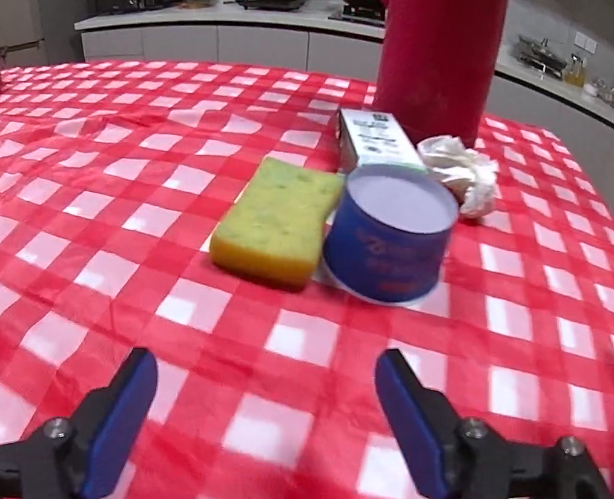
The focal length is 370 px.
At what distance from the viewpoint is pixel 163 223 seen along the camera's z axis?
244 millimetres

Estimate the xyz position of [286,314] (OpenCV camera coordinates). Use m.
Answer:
(-0.011, 0.036, 0.201)

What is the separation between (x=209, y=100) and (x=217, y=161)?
0.538ft

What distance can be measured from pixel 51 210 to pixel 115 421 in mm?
242

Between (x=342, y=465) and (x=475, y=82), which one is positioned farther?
(x=475, y=82)

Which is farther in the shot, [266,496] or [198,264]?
[198,264]

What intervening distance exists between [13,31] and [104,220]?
7.100ft

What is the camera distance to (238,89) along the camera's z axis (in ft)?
1.51

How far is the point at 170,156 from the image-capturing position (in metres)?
0.31

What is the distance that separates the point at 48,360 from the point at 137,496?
8.9cm

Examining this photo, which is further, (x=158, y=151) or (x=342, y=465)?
(x=158, y=151)

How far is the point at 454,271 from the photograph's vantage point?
0.792 ft

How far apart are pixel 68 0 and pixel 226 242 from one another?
2.28 metres

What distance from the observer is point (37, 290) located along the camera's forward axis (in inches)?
7.33

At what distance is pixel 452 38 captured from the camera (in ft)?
0.97

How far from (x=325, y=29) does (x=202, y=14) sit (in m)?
0.58

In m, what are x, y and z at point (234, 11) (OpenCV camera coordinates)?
(-0.306, -1.131, 1.470)

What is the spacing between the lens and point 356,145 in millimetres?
278

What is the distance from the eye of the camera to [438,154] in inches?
11.57

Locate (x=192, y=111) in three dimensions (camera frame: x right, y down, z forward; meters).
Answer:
(-0.121, -0.151, 0.369)

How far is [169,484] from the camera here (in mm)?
125

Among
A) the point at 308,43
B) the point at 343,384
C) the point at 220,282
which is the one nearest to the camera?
the point at 343,384

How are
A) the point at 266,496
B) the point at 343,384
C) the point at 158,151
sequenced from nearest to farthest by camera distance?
the point at 266,496
the point at 343,384
the point at 158,151
